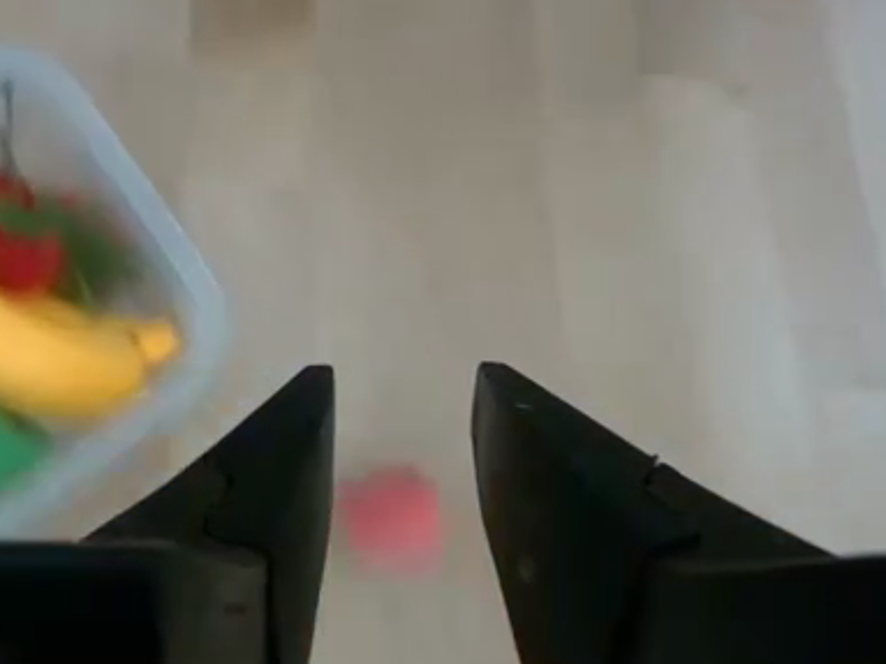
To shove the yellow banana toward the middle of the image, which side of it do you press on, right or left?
Left
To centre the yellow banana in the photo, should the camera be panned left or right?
Left
